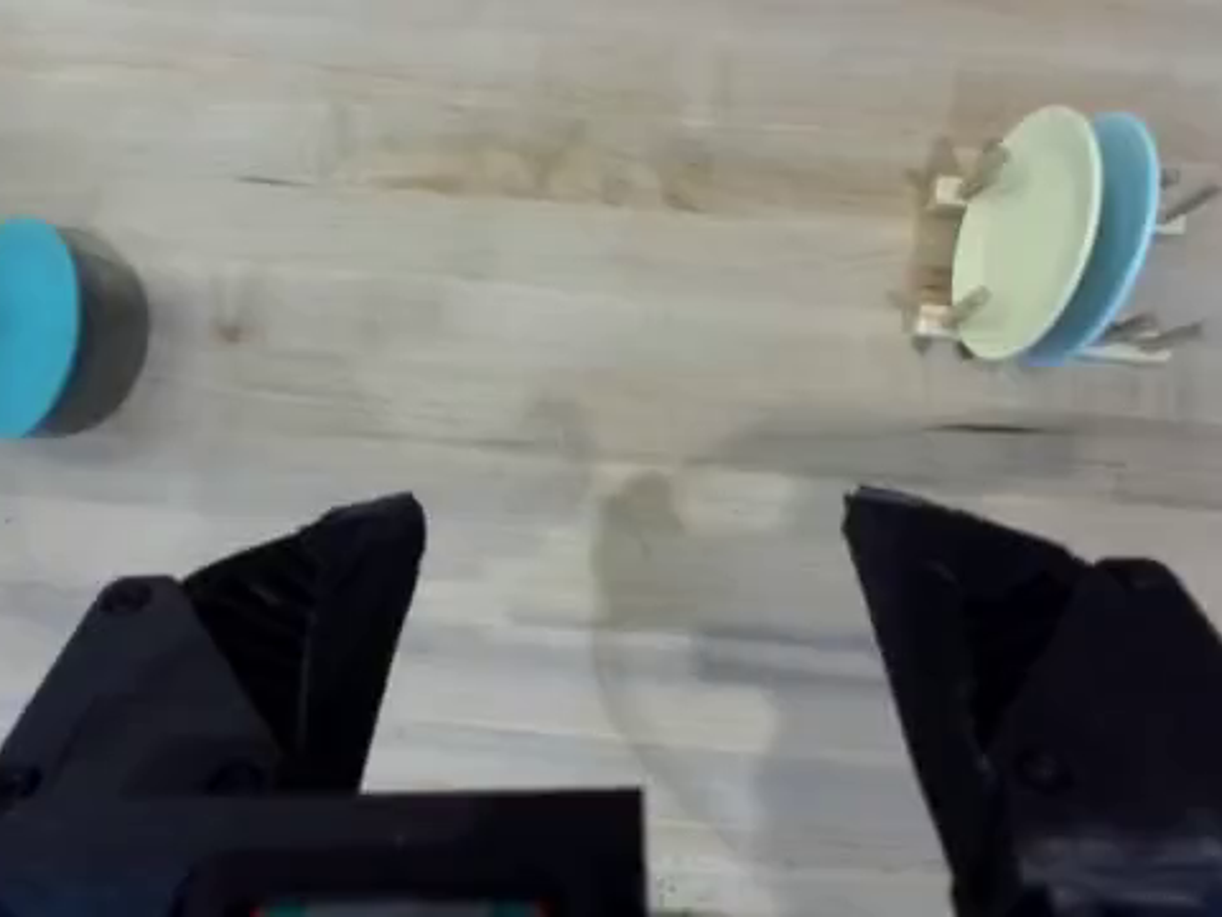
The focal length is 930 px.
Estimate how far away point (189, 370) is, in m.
0.503
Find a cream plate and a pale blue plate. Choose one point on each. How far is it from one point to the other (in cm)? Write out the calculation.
Cream plate: at (1027, 238), depth: about 42.2 cm
Pale blue plate: at (1129, 149), depth: about 38.6 cm
Difference in the image plane: about 4.0 cm
Depth difference = 42.2 - 38.6 = 3.6 cm
Total distance = sqrt(difference in the image plane^2 + depth difference^2) = sqrt(4.0^2 + 3.6^2) = 5.4 cm
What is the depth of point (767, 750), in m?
0.486
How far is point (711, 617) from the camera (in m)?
0.489
